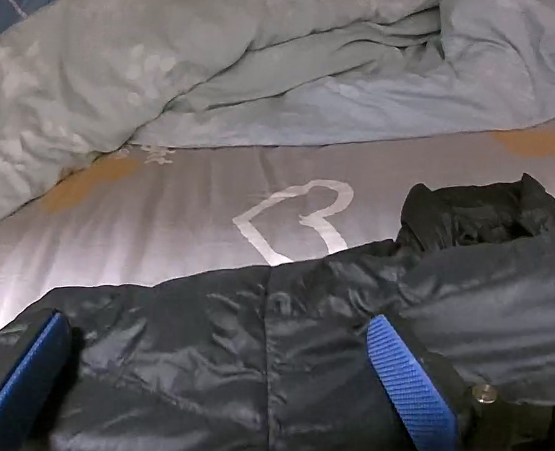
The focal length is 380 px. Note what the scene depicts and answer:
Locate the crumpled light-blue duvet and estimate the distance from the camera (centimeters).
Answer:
[218, 43], 47.4 centimeters

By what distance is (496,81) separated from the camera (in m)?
0.421

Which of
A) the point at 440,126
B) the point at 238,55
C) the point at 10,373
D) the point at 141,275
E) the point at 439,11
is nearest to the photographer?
the point at 10,373

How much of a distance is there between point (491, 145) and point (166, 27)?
0.463 meters

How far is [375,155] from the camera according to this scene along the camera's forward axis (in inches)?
16.41

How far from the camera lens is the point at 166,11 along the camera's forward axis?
47.6 cm

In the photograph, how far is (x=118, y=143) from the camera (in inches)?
18.97

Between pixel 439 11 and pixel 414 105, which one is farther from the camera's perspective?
pixel 439 11

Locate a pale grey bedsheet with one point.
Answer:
(156, 214)

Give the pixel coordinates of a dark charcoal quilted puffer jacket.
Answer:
[279,379]

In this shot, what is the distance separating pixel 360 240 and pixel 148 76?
0.358 metres

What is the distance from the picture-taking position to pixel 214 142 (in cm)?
46.7

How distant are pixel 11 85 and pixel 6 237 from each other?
27.3cm

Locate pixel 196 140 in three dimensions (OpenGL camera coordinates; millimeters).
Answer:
(-103, 110, -470)

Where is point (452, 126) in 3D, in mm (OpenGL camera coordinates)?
(221, 117, -420)

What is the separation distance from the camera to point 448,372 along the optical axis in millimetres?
82

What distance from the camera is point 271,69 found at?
504mm

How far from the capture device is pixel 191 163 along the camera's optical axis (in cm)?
44.5

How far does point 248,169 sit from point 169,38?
9.14 inches

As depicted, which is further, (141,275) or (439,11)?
(439,11)
